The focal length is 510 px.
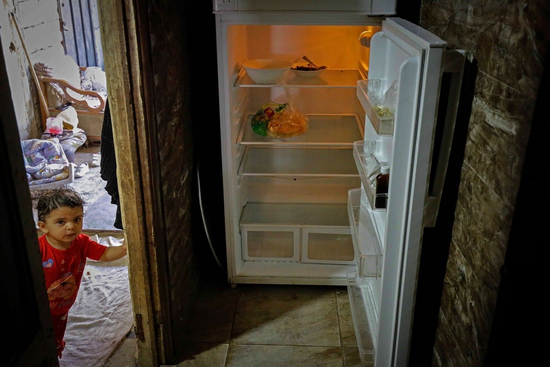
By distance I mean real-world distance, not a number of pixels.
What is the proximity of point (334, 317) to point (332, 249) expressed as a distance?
0.41 metres

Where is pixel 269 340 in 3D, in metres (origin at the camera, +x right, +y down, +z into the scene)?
(-0.03, 0.75, 2.42)

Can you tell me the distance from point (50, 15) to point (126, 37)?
3902 mm

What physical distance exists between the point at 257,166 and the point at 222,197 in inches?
12.9

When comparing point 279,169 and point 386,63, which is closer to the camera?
point 386,63

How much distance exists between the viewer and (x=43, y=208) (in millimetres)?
1998

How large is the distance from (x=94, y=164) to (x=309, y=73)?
107 inches

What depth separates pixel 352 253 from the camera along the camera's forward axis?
9.23ft

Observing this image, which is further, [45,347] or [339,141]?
[339,141]

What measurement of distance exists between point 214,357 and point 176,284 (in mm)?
372

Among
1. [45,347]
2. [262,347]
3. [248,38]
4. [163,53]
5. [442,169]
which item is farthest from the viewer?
[248,38]

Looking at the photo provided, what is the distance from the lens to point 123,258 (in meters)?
3.17

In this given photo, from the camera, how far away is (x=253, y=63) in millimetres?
2752

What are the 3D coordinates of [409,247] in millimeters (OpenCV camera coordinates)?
(437, 209, 1640)

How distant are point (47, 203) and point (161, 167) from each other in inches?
18.3

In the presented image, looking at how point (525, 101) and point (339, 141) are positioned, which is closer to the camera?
point (525, 101)

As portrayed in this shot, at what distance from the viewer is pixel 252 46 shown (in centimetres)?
288

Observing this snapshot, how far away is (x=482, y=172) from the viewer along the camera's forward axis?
1.42 meters

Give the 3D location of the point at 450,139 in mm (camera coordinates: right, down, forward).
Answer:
(543, -136, 1567)

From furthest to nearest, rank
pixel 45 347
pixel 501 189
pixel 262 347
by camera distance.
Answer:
pixel 262 347
pixel 501 189
pixel 45 347

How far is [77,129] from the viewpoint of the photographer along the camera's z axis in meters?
4.93

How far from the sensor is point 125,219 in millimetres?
1988

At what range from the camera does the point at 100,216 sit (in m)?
3.71
